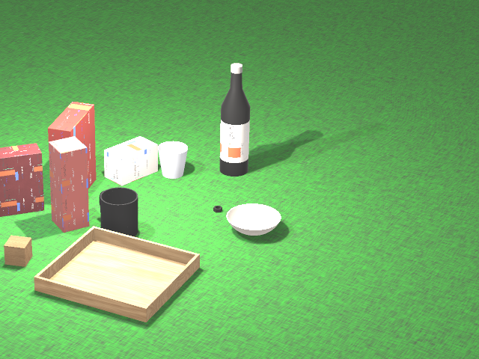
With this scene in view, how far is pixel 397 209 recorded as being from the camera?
3461 mm

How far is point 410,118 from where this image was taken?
12.960ft

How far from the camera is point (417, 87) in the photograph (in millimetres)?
4150

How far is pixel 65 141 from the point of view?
128.48 inches

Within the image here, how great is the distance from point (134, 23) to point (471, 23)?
114.5cm

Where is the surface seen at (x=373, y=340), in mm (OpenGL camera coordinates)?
(289, -346, -2932)

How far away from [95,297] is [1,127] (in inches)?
38.52

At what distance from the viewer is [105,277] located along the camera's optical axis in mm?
3126

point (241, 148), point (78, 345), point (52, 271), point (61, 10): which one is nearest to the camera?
point (78, 345)

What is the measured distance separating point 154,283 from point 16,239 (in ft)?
1.14

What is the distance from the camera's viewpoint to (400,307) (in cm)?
305.3

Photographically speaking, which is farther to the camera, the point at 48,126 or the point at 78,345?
the point at 48,126

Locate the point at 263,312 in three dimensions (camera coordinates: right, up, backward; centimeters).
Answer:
(5.4, -29.4, -301.9)

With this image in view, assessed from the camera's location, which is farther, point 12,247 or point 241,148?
point 241,148

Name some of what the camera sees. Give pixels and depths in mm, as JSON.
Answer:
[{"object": "box", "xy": [69, 184], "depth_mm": 3256}]

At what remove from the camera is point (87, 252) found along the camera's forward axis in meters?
3.22

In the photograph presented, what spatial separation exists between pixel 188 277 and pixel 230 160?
0.53 m

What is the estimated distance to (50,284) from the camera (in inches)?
119.88
